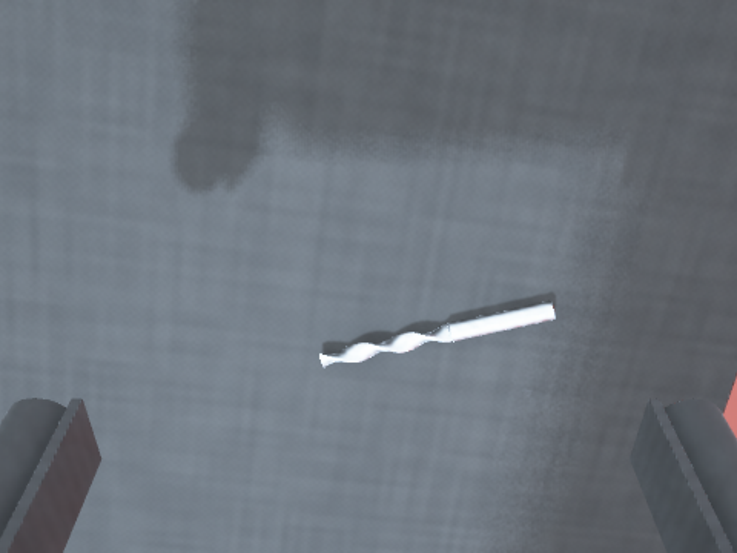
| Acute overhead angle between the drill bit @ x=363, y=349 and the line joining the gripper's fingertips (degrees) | 13 |
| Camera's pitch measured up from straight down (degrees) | 20 |
